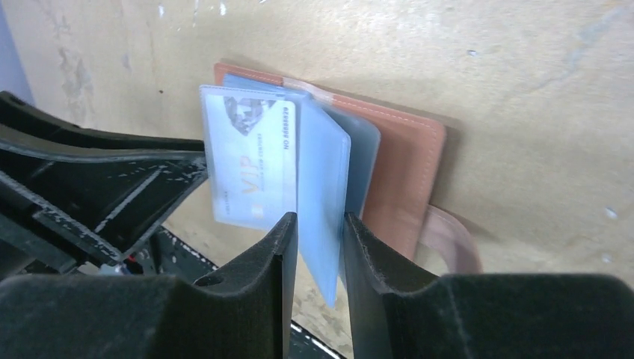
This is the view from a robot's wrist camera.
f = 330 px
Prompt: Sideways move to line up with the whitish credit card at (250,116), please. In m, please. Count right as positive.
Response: -0.040

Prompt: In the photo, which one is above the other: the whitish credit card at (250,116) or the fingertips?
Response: The whitish credit card at (250,116).

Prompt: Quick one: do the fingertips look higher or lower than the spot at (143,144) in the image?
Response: Lower.

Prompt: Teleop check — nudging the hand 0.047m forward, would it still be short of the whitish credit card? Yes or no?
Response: Yes.

